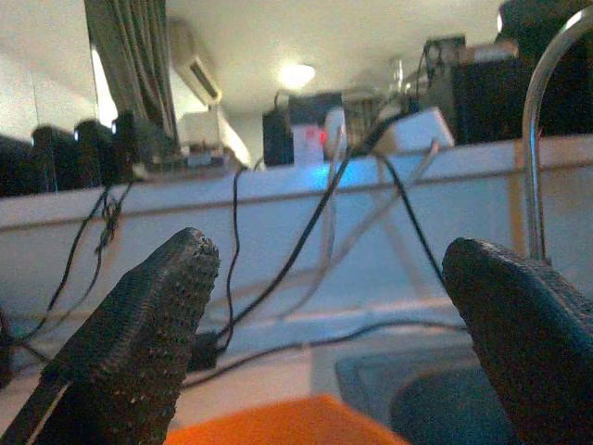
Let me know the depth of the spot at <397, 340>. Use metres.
0.470

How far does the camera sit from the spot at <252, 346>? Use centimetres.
49.5

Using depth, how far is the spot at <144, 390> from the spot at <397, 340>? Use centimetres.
44.6

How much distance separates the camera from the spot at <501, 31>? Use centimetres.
63.5

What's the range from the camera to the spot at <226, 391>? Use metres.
0.396

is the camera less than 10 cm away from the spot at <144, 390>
yes

